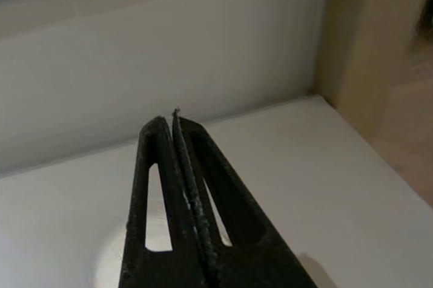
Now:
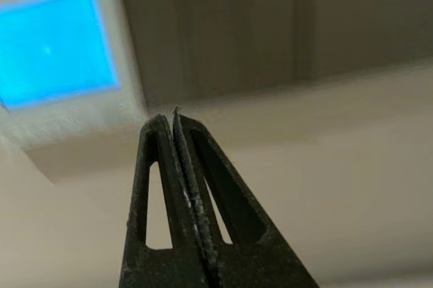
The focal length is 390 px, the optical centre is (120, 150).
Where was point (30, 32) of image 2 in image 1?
out of view
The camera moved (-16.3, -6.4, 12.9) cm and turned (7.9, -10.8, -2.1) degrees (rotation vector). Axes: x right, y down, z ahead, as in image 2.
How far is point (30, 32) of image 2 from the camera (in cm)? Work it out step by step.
In image 1: out of view, so can't triangulate
Depth by eye ~ 18.4 cm
